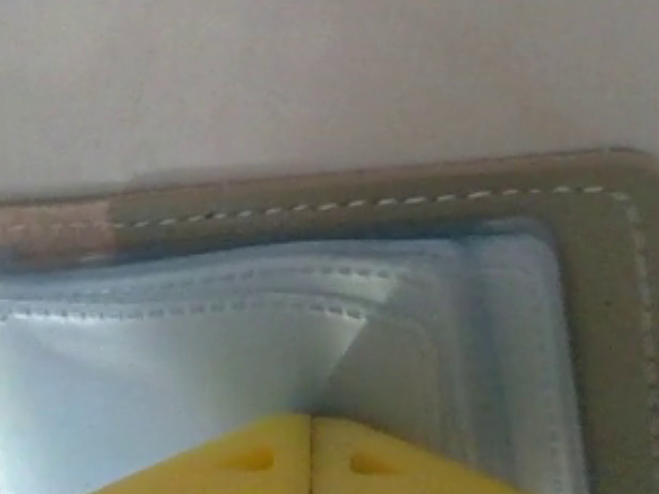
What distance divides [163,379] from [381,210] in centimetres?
3.4

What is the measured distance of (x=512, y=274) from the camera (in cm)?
8.7

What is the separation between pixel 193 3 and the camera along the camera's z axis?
8.3 cm

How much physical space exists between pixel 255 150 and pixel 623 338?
0.140 ft

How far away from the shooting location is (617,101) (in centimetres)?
7.8

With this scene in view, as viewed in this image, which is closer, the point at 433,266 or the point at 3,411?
the point at 433,266

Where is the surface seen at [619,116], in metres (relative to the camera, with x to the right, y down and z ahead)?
(0.027, -0.012, 0.078)

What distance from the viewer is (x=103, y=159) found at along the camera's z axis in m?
0.094

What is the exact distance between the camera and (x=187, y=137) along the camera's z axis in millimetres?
90

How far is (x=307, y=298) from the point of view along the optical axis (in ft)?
0.301

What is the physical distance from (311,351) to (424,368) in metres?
0.012

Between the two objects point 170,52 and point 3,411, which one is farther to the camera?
point 3,411

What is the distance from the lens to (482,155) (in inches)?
3.28

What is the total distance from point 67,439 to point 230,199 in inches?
1.58

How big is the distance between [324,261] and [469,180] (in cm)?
1.8

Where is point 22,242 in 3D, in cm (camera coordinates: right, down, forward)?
(-3.7, -0.1, 10.0)

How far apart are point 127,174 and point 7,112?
0.052 feet

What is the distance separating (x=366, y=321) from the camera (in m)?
0.091

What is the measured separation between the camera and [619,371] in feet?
0.296

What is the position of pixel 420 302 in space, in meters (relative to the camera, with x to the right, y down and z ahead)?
(0.009, 0.006, 0.089)
